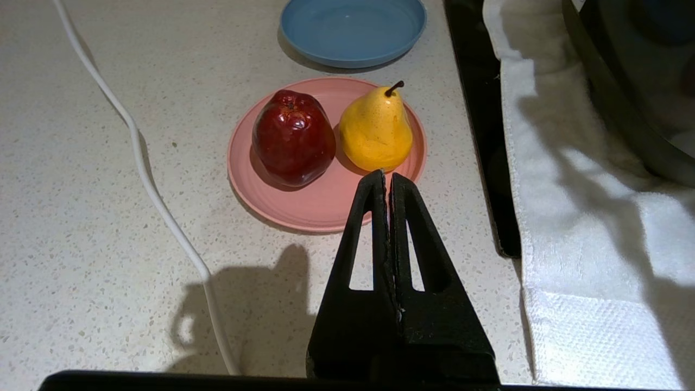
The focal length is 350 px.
1. Let me know the depth of the flat pink plate near (303, 206). Use cm.
The flat pink plate near (303, 206) sits about 34.5 centimeters away.
2. Can you measure the flat pink plate near (303, 206) to pixel (660, 50) (cm)?
I'd say 33.4 centimeters.
3. From the camera, how far is pixel (448, 79) (cm)?
44.9 centimeters or so.
4. Out of pixel (380, 67) and pixel (303, 295), which one is the farther away?
The farther one is pixel (380, 67).
5. how far away is pixel (660, 50) from the camera in this shot
Use cm.
Looks like 29.2 centimeters.
6. Please give distance of pixel (380, 67) from pixel (303, 295). Use cm.
It's about 31.2 centimeters.
